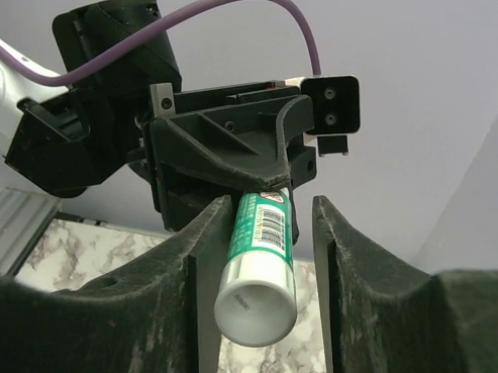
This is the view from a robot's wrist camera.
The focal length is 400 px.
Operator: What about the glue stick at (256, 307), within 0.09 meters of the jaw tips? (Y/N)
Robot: Y
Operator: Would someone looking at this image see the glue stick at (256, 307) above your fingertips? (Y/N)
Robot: N
